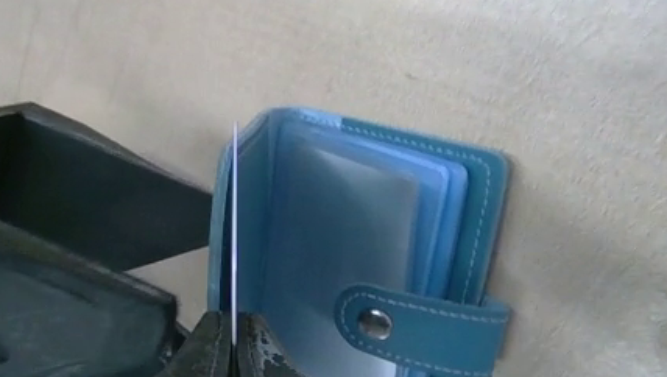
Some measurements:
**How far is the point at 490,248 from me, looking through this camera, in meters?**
0.190m

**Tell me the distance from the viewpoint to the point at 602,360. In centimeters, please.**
18.3cm

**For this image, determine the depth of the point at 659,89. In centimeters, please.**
16.8cm

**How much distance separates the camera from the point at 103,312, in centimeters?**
12.8cm

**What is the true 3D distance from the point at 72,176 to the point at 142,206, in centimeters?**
2.5cm

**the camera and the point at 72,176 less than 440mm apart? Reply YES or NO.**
YES

